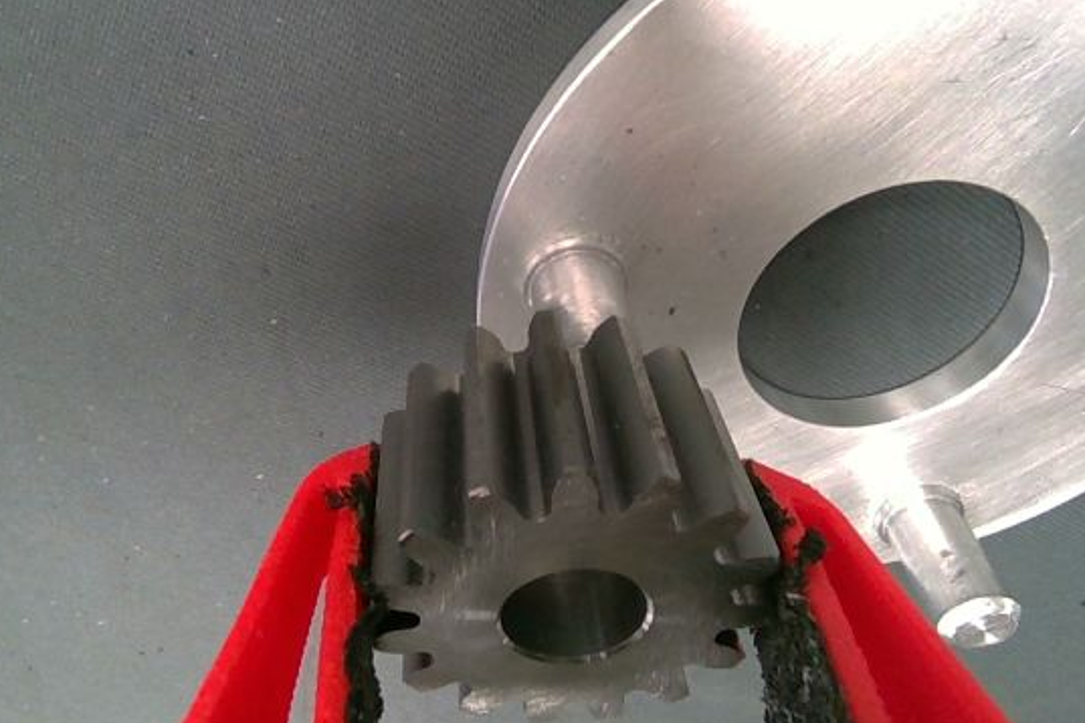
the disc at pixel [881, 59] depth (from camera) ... 10.6 cm.
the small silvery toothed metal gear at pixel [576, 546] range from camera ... 7.3 cm.
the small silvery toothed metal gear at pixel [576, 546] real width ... 3.9 cm.
